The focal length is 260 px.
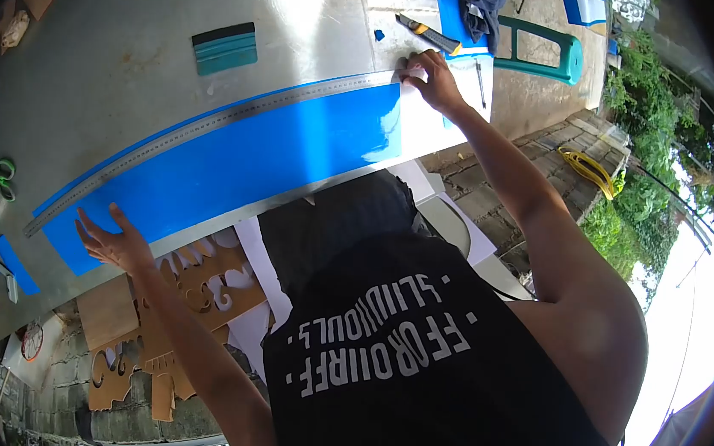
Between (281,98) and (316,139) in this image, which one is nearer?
(281,98)

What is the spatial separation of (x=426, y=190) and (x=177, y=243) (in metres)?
1.178

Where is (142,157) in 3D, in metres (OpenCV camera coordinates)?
(-0.363, -0.112, 0.325)

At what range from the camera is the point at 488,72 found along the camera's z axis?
551mm

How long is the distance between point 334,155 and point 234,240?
0.916m

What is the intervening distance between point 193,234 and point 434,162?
1630 millimetres

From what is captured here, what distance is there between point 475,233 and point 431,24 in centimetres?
101.0

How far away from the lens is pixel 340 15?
34.5cm

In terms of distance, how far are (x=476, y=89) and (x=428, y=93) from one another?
9.61 inches

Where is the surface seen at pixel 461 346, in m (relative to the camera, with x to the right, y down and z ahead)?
(0.088, 0.102, 0.189)

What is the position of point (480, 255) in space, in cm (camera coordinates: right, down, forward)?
(58.4, 15.5, 114.2)

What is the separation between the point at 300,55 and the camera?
1.198 ft

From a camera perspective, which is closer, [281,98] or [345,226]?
[281,98]

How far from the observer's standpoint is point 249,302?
3.411ft

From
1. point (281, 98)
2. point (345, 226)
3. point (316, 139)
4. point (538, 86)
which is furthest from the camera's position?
point (538, 86)

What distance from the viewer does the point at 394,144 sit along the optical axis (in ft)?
1.868

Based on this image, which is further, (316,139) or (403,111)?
(403,111)

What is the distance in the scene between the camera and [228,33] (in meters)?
0.286

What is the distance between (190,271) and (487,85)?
1455 mm

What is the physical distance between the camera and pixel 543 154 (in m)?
1.883

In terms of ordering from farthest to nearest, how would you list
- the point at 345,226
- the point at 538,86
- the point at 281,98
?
the point at 538,86
the point at 345,226
the point at 281,98

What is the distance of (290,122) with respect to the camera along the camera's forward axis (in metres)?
0.427

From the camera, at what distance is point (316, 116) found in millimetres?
445
